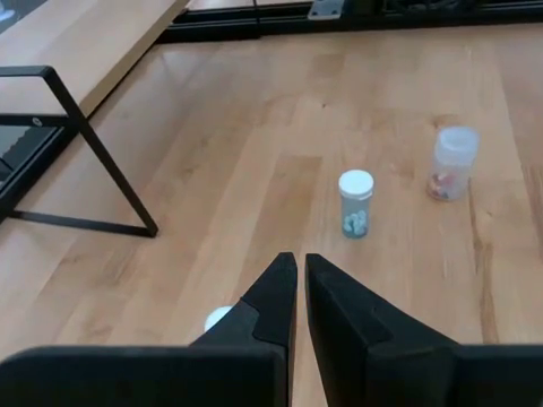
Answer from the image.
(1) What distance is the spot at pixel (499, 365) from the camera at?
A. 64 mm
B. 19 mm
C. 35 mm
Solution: C. 35 mm
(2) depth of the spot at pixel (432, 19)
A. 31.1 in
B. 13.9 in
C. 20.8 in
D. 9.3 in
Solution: C. 20.8 in
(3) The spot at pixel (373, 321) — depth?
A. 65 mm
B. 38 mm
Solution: A. 65 mm
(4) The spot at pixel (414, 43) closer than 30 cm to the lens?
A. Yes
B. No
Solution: B. No
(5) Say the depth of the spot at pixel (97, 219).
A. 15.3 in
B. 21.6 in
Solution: A. 15.3 in
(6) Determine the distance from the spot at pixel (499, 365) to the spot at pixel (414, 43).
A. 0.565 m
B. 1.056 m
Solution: A. 0.565 m
